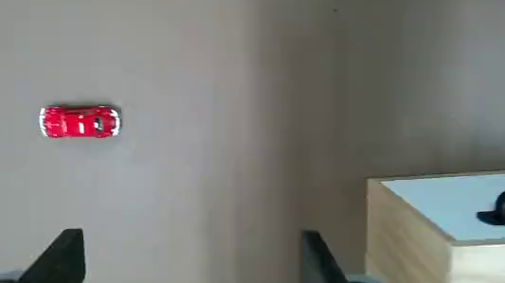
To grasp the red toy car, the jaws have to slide left.
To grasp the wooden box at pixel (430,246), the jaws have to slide right.
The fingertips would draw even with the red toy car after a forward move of 0.381 m.
